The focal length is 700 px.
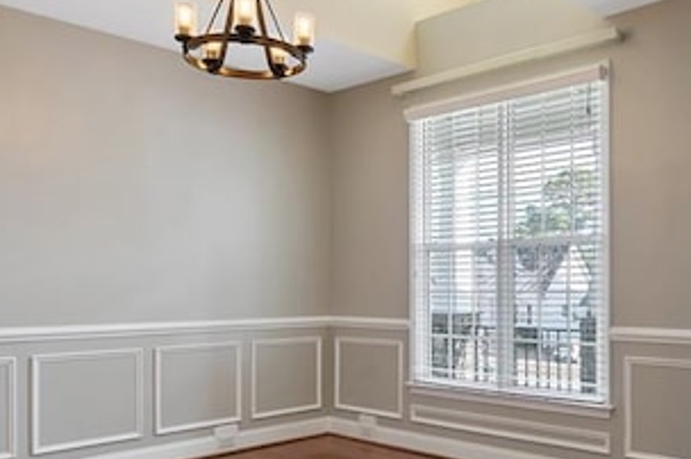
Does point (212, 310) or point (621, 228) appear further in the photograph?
point (212, 310)

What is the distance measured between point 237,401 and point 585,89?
134 inches

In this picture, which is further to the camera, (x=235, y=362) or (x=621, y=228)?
(x=235, y=362)

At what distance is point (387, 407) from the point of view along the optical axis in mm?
5528

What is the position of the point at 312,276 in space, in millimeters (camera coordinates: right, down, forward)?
(-253, 410, 6063)

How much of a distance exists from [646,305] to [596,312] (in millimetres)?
349

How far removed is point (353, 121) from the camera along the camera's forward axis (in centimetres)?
606

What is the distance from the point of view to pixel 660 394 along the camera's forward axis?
3790mm

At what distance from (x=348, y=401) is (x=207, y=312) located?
4.58 feet

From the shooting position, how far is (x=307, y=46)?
3.62 m

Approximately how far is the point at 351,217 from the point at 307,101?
1.01 metres

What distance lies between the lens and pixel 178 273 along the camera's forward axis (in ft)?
17.4

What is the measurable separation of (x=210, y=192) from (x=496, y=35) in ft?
7.76

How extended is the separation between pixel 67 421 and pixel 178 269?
49.3 inches

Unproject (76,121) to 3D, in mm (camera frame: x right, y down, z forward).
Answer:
(-1662, -649, 4946)

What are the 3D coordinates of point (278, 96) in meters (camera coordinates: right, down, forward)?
(-0.49, -1.03, 5.97)

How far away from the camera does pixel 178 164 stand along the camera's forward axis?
17.6ft

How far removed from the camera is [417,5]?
18.2 ft

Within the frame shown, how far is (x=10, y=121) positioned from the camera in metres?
4.71

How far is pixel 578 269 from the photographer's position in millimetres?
4334
